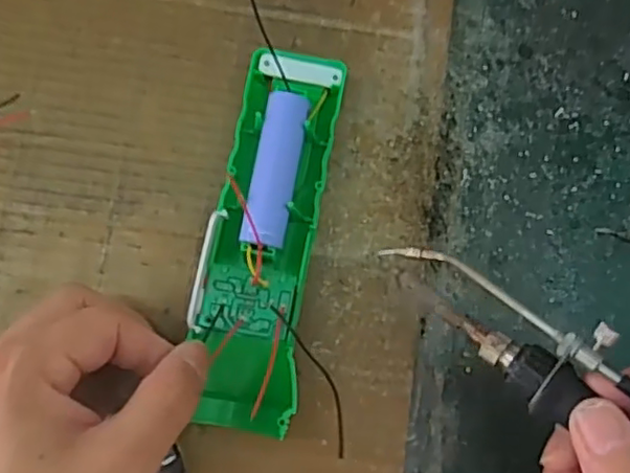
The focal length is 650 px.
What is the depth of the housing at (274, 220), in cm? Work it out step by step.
Edges: (286, 50), (230, 427)
Actual size ≈ 15.7 cm
Size in the image = sqrt((286 - 230)^2 + (427 - 50)^2) = 381 px
Distance from the camera = focal length * actual size / size in the image = 650 * 15.7 / 381 = 26.8 cm
